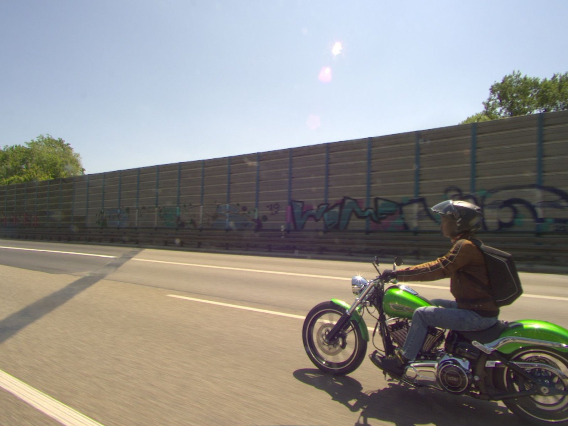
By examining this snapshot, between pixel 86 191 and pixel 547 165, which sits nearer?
pixel 547 165

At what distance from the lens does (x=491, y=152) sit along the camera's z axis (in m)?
12.7

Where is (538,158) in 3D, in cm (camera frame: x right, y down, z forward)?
(870, -179, 1196)

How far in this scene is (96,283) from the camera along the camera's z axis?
8.34 m

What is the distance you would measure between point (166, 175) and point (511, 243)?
21.9 meters

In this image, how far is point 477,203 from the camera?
1286 centimetres

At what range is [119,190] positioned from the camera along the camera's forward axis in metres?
24.9

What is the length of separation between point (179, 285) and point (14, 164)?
2139 inches

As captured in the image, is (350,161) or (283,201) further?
(283,201)

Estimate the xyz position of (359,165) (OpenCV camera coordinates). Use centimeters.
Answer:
(332, -201, 1543)

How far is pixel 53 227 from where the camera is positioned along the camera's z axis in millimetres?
29388

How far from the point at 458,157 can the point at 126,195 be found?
20.8 meters

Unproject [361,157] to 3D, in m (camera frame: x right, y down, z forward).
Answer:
(3.42, -2.35, 15.39)

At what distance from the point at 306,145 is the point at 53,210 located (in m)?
24.4

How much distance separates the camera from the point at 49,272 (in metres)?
9.81

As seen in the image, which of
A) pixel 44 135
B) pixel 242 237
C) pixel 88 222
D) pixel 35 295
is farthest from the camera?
pixel 44 135

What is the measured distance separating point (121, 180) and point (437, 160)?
67.9 ft

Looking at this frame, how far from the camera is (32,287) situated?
304 inches

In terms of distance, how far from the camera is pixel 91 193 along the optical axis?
26694 millimetres

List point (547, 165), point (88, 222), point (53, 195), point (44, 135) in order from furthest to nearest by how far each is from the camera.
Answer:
point (44, 135), point (53, 195), point (88, 222), point (547, 165)

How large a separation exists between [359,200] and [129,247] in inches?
498

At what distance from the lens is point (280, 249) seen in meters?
17.1

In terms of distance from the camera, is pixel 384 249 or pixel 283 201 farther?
pixel 283 201
